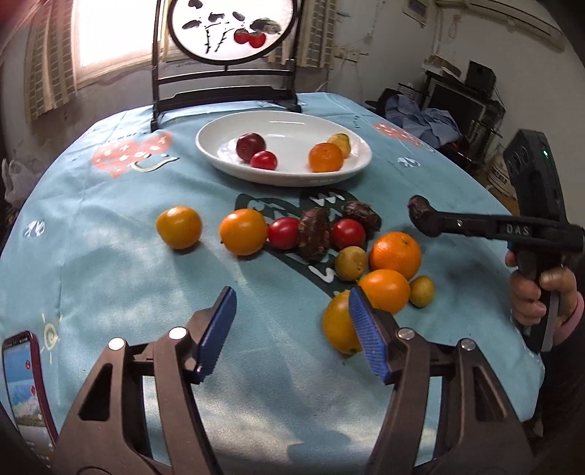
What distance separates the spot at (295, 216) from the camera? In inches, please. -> 9.0
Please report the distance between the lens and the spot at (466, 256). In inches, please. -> 8.4
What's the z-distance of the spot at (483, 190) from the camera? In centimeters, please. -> 37.1
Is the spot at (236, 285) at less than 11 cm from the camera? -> no
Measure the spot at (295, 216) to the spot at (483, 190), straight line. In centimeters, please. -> 46.3
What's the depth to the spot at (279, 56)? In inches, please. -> 32.7
